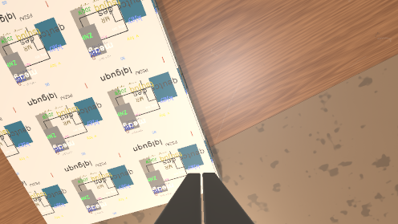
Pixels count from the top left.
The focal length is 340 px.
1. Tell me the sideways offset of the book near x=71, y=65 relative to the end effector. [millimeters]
Roughly 84 millimeters to the left.
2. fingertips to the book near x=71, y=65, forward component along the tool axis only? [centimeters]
Roughly 8.9 centimeters.
